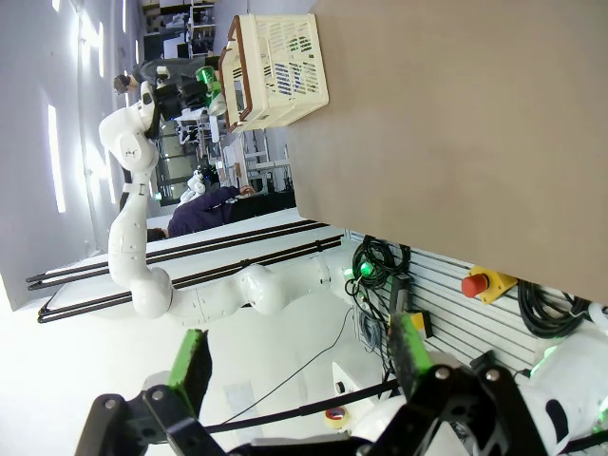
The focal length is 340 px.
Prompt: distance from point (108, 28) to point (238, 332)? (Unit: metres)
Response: The 3D distance between point (108, 28) and point (238, 332) comes to 6.050 metres.

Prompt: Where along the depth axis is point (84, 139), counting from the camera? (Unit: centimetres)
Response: The depth of point (84, 139) is 372.0 centimetres.

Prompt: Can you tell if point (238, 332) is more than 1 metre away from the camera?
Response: Yes

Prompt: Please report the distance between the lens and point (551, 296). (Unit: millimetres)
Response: Point (551, 296) sits 456 millimetres from the camera.

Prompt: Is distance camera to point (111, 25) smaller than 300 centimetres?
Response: No

